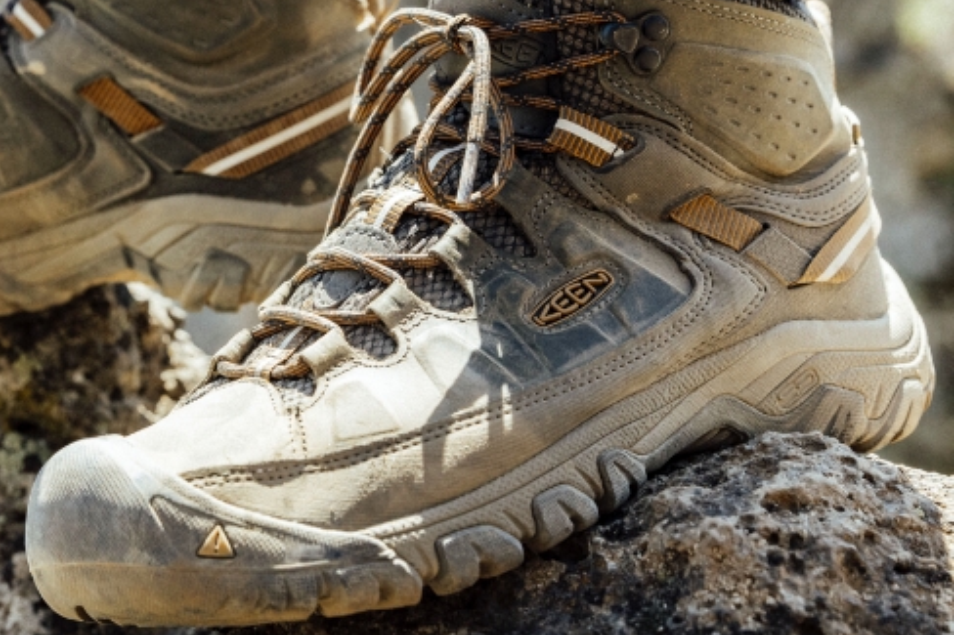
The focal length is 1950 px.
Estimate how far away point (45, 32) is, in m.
0.779
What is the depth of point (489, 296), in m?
0.613
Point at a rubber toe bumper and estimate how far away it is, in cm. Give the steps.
Pixel: (188, 550)
Edges: (28, 518), (419, 596)
Apparent size = √((419 - 28)² + (596 - 518)²) = 399 px
Physical size ≈ 11.6 cm
Depth = focal length × physical size / apparent size = 1950 × 11.6 / 399 = 56.7 cm
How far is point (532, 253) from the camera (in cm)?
62.4
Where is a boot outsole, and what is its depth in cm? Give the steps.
Pixel: (505, 503)
Edges: (59, 612), (927, 370)
Apparent size = √((927 - 59)² + (612 - 370)²) = 901 px
Physical size ≈ 27.3 cm
Depth = focal length × physical size / apparent size = 1950 × 27.3 / 901 = 59.1 cm
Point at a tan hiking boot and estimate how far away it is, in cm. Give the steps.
Pixel: (513, 309)
Edges: (67, 614), (833, 90)
Apparent size = √((833 - 67)² + (614 - 90)²) = 928 px
Physical size ≈ 29.5 cm
Depth = focal length × physical size / apparent size = 1950 × 29.5 / 928 = 62.0 cm
